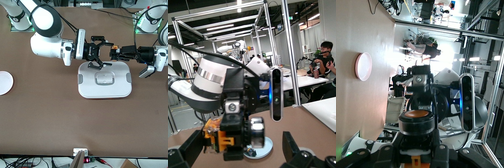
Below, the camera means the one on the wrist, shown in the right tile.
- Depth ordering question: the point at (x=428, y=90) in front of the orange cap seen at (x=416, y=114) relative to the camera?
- No
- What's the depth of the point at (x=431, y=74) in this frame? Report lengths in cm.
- 20.8 cm
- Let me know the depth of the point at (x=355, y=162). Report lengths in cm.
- 10.0 cm
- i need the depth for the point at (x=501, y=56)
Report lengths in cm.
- 123.7 cm
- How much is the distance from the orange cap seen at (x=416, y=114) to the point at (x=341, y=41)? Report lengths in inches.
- 28.4 in
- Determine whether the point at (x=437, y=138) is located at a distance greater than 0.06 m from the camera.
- Yes
